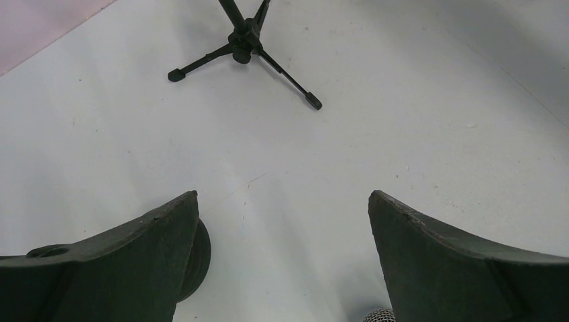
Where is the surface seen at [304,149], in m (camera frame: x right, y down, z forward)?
(0.021, -0.013, 0.330)

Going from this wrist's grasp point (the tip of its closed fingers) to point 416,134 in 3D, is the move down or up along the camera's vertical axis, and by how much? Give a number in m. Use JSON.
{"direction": "up", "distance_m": 0.047}

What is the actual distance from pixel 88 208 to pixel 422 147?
420mm

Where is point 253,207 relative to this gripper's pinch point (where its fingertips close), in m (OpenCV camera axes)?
(-0.035, 0.033, 0.178)

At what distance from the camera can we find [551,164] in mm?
268

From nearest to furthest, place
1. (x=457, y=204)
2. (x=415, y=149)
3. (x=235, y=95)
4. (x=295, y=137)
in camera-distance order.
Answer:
(x=457, y=204)
(x=415, y=149)
(x=295, y=137)
(x=235, y=95)

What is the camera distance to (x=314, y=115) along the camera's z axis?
1.107ft

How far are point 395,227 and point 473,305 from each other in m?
0.05

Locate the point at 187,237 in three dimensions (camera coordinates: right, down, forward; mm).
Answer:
(-45, 35, 131)

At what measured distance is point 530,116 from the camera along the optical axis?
0.927 feet

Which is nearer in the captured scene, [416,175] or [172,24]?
[416,175]

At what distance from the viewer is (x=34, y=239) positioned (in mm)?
389

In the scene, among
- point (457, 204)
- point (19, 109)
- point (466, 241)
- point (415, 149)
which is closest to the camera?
point (466, 241)

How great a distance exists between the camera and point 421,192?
28.9cm

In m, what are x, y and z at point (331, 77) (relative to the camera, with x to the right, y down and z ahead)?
(0.053, -0.100, 0.344)

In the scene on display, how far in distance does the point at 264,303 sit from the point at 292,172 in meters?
0.14

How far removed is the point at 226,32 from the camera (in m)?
0.40

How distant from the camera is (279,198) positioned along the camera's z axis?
32.3 cm

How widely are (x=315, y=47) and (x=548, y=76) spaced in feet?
0.80

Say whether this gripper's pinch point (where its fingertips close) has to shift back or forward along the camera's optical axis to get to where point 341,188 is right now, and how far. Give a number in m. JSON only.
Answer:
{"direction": "forward", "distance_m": 0.160}

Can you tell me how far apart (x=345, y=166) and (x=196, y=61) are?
239 mm

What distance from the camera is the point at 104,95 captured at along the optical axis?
42.6 cm

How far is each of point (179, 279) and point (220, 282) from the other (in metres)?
0.21

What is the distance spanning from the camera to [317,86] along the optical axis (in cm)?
34.6

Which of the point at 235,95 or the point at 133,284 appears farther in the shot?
the point at 235,95

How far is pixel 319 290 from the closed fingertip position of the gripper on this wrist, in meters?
0.18

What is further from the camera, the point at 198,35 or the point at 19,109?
the point at 19,109
